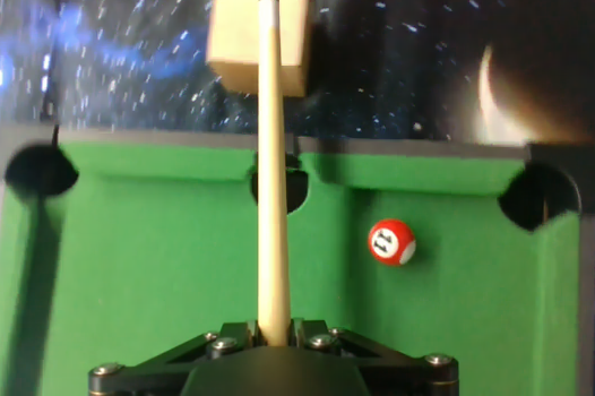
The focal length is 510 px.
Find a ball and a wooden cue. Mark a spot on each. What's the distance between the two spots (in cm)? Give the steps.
Ball: at (390, 239), depth ~ 27.2 cm
Wooden cue: at (273, 284), depth ~ 17.1 cm
Gap in the image plane ~ 6.1 cm
Depth gap = 27.2 - 17.1 = 10.1 cm
Total distance = sqrt(gap in the image plane**2 + depth gap**2) = sqrt(6.1**2 + 10.1**2) = 11.8 cm
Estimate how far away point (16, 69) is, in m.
0.38
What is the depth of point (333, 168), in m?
0.29
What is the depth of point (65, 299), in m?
0.30
